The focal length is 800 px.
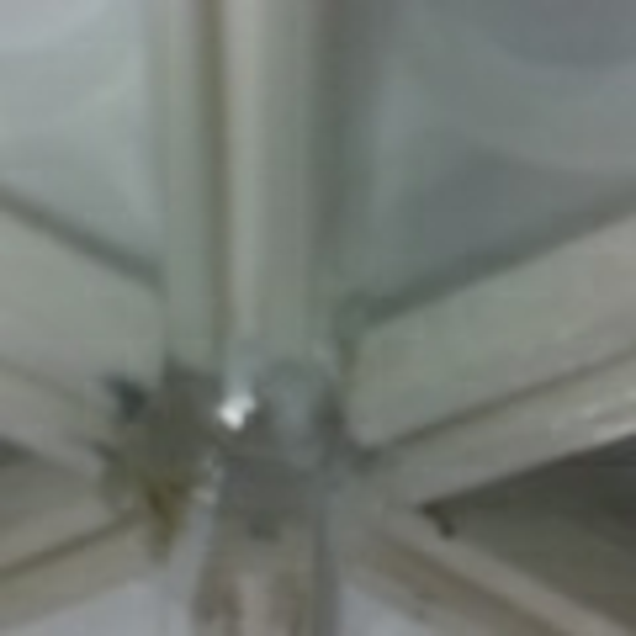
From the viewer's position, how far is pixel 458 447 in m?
0.05

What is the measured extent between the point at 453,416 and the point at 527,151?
0.058 ft

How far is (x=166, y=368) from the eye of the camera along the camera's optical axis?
0.05 m

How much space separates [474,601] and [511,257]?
0.02m

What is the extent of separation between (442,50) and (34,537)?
4.2 cm

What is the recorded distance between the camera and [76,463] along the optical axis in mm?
50

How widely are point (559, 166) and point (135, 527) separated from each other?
3.7 centimetres

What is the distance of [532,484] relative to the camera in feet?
0.20

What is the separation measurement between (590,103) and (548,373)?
0.02 metres

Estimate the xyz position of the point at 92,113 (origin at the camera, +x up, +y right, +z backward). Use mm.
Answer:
(15, -16, -52)

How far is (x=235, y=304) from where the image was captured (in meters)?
0.05

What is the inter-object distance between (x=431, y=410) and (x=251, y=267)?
0.045ft

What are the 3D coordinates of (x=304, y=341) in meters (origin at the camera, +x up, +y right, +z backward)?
(0.000, -0.002, -0.047)

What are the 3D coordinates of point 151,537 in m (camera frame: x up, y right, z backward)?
(-0.014, -0.013, -0.056)

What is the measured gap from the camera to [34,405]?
4.9 centimetres

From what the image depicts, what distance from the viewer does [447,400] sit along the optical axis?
1.88 inches

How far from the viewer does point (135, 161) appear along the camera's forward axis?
53 mm

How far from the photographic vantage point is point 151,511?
56 mm
